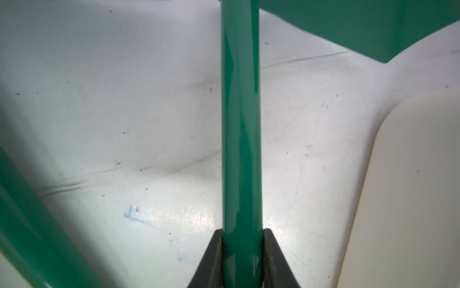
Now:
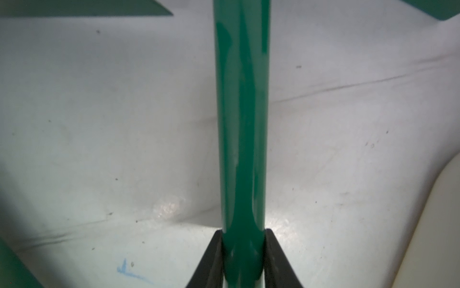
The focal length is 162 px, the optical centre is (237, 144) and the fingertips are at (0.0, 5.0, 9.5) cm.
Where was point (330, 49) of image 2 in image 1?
[289, 30]
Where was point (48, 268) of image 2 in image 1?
[63, 214]
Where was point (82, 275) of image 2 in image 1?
[93, 221]
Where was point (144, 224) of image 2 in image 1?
[147, 172]
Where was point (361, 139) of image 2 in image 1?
[318, 101]
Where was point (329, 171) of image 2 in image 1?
[296, 127]
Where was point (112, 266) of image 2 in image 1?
[120, 212]
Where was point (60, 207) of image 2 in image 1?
[75, 158]
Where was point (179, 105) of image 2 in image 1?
[176, 70]
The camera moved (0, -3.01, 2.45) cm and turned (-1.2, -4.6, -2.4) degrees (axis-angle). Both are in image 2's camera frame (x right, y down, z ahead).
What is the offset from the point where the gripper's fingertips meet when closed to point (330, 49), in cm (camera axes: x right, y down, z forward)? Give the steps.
Same point in image 1: (289, 30)
Lens distortion: small, but non-square pixels can throw off triangulation
Depth ≈ 8.8 cm
Right of the camera ≈ 5.0 cm
Down from the camera ≈ -4.9 cm
Offset = (right, down, depth) - fingertips = (5.0, -4.9, 8.8) - (0.0, 5.0, 9.5) = (5.0, -9.9, -0.7) cm
Between the fingers? no
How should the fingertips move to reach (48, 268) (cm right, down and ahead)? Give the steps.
Same point in image 1: (63, 214)
Lens distortion: small
With the camera's turn undone = (63, 214) rotated by (1.2, 4.6, 2.4) degrees = (88, 198)
Disparity in y = 198 - 268 = -70 px
Pixels from centre = 198 - 144 = 54 px
Depth = (focal length × move down - pixels from centre × move ahead) / disparity = (162 × (-3.01) - 54 × 2.45) / (-70) = (-487.62 - 132.3) / (-70) = -619.92 / (-70) = 8.9 cm
Right of the camera ≈ -10.4 cm
Down from the camera ≈ 6.3 cm
Offset = (right, down, depth) - fingertips = (-10.4, 6.3, 8.9) - (0.0, 5.0, 9.5) = (-10.4, 1.3, -0.6) cm
Between the fingers? no
